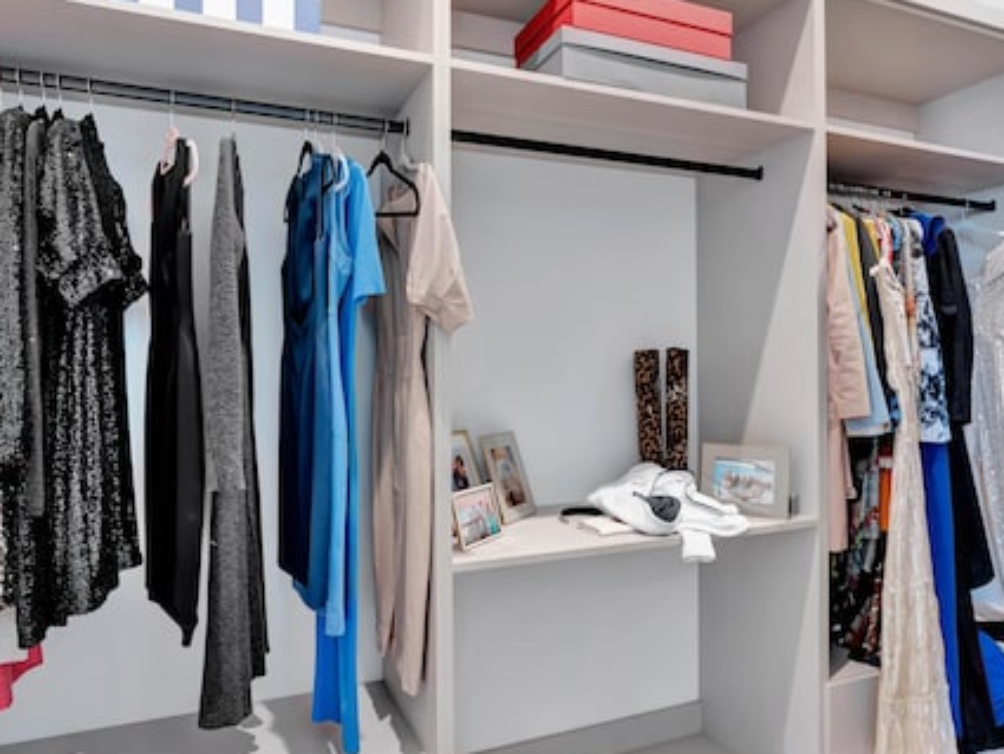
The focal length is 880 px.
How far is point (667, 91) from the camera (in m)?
1.843
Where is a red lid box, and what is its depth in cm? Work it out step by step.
Pixel: (629, 20)
Edge pixels: (537, 13), (733, 27)
Apparent span = √((733 − 537)² + (27 − 13)²) = 196 px
Physical span ≈ 40.7 cm
Depth = focal length × physical span / apparent span = 880 × 40.7 / 196 = 182.7 cm
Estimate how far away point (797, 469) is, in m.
2.010
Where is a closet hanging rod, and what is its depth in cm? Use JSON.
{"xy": [116, 91], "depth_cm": 161.2}
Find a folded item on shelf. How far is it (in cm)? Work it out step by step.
Pixel: (669, 509)
Edge pixels: (603, 485), (740, 533)
Apparent span = √((740 − 603)² + (533 − 485)²) = 145 px
Physical span ≈ 31.3 cm
Depth = focal length × physical span / apparent span = 880 × 31.3 / 145 = 190.0 cm
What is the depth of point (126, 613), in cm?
181.8
